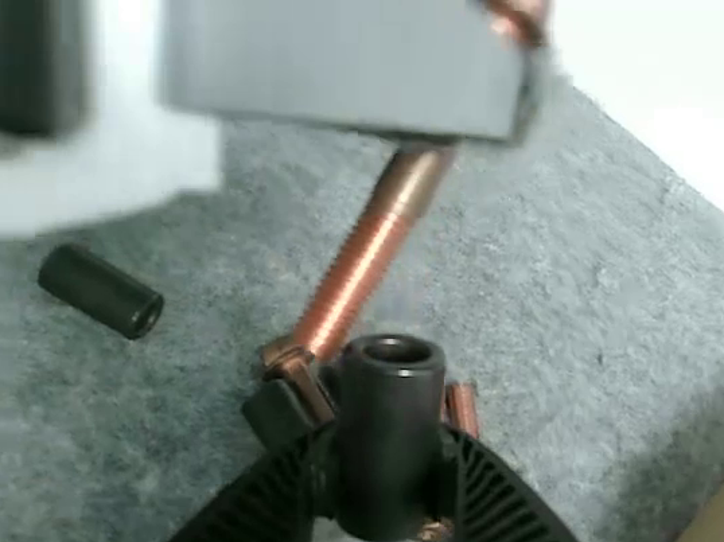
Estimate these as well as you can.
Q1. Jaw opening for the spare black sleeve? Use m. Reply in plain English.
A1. The spare black sleeve measures 0.02 metres across.

